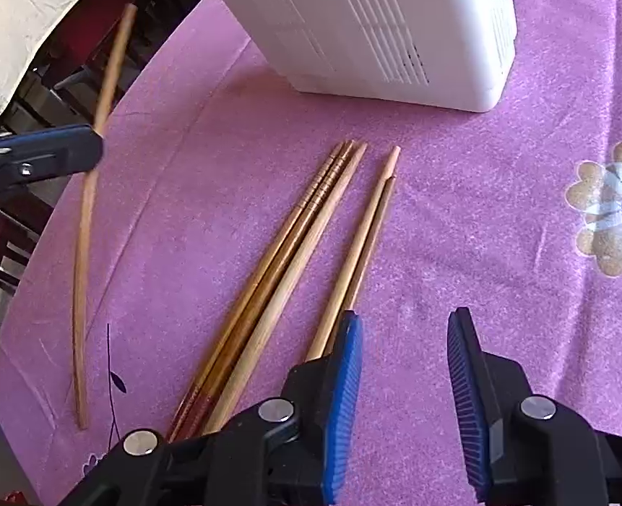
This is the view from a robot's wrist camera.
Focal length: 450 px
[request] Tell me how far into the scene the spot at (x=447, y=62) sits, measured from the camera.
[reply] 6.8in
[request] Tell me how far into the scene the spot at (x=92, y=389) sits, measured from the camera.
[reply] 10.0in
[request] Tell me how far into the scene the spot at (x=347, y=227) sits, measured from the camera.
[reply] 8.3in
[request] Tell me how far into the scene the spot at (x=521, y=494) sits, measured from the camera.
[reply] 2.6in
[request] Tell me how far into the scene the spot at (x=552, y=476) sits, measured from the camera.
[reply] 2.3in
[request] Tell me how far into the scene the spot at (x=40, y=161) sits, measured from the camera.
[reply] 6.4in
